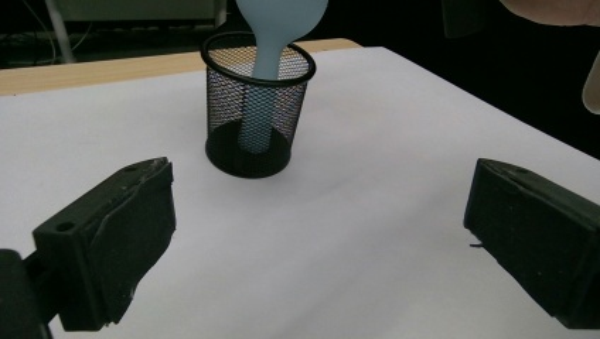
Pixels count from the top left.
1. How far away does pixel (67,109) sit from the point where this was shot?
approximately 11.8 inches
2. How far away does pixel (358,105) sit from the point where this was shot?
approximately 16.7 inches
3. How far away does pixel (565,216) sit from the point where this was shot?
approximately 2.4 inches
